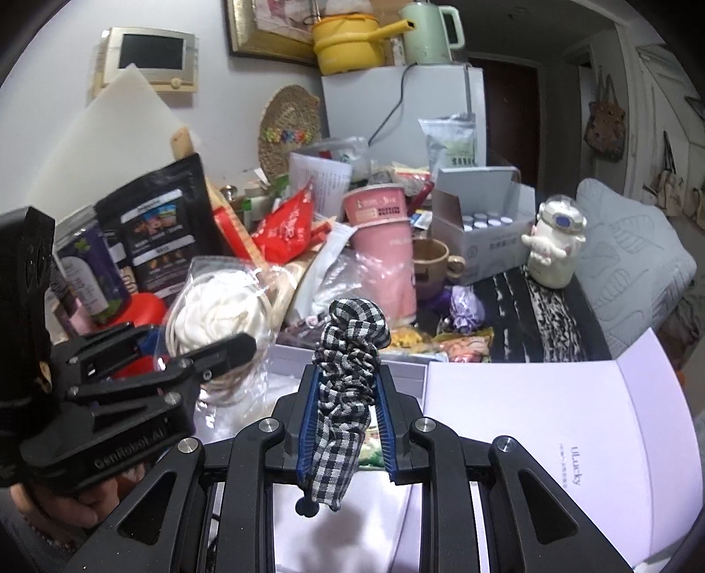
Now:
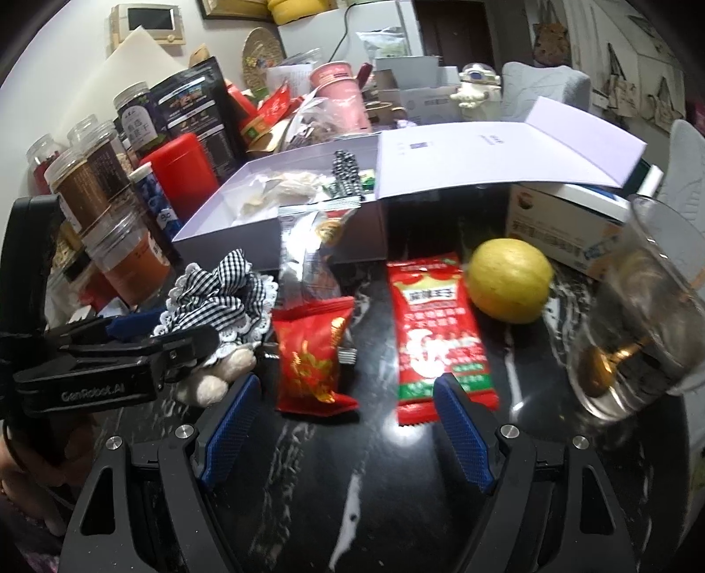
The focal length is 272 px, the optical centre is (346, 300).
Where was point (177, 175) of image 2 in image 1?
hidden
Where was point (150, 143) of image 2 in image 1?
[100, 313]
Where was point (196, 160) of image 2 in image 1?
hidden
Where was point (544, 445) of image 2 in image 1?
on the gripper
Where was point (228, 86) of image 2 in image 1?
[215, 211]
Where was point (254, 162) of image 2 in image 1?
hidden
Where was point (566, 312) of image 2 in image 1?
out of view
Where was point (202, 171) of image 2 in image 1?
hidden
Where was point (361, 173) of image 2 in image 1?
hidden
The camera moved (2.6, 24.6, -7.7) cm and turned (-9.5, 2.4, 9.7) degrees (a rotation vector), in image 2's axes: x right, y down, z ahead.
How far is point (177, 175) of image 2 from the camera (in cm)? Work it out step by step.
In image 1: hidden, so can't triangulate
Estimated depth ≈ 28.6 cm
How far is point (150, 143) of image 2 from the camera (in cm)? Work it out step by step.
In image 1: (100, 313)
Lens distortion: too large to triangulate
Estimated depth ≈ 25.8 cm
